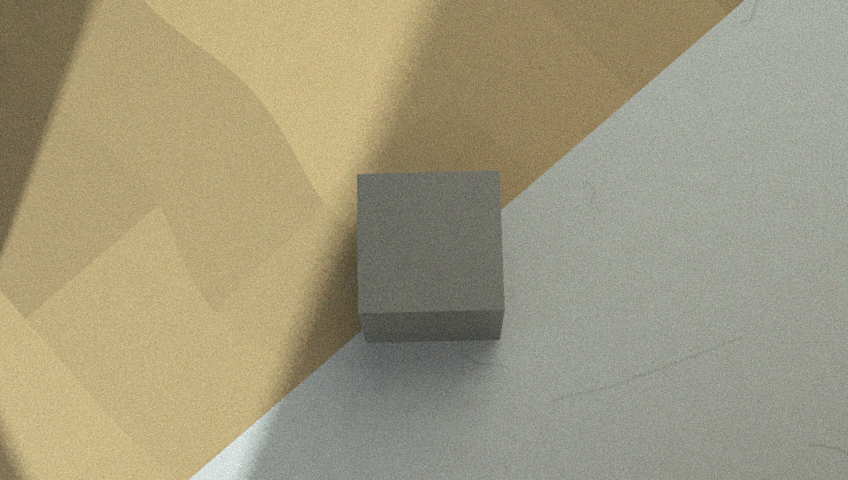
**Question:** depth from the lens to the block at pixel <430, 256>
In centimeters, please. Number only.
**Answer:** 41.1

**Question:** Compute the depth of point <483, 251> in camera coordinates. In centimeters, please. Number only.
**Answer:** 41.1

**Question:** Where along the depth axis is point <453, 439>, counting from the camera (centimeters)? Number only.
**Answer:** 43.7

